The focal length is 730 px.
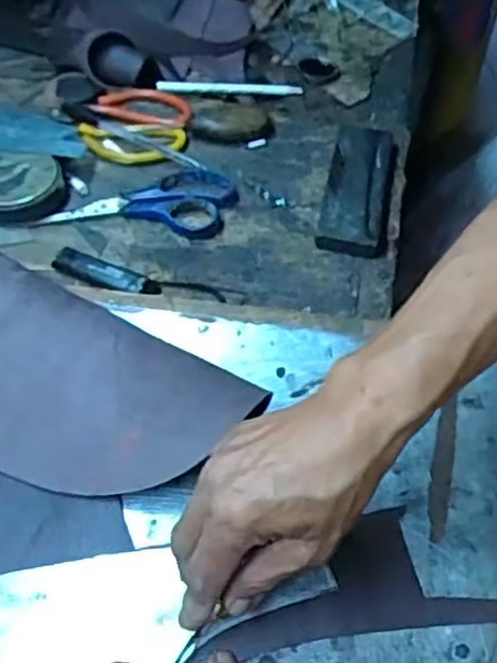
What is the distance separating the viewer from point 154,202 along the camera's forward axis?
0.635 metres

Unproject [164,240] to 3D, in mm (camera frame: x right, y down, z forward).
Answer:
(-69, -74, 619)

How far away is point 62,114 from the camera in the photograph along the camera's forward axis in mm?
701

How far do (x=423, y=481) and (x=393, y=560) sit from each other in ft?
0.179

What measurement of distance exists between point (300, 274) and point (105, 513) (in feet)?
0.827

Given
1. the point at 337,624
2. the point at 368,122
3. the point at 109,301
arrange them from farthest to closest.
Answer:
the point at 368,122 > the point at 109,301 > the point at 337,624

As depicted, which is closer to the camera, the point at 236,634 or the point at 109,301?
the point at 236,634

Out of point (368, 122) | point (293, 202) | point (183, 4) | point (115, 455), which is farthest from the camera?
point (183, 4)

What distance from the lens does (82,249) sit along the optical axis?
62.2 cm

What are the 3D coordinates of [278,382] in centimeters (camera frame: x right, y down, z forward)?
(2.0, 3.5, 49.6)

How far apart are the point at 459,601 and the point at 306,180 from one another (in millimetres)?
397

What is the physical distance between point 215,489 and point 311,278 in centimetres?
27.6

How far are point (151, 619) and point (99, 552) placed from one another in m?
0.053

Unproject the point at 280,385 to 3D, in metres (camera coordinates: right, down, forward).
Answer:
(0.022, 0.037, 0.494)

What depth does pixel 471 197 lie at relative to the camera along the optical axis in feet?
3.697

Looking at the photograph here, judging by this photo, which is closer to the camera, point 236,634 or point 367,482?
point 367,482

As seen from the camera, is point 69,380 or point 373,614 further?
point 69,380

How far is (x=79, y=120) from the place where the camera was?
27.70 inches

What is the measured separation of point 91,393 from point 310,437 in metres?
0.162

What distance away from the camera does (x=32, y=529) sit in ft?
1.441

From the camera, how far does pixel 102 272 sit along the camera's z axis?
596mm

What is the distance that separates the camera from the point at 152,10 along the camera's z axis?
31.86 inches

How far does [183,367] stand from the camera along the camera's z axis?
17.63 inches
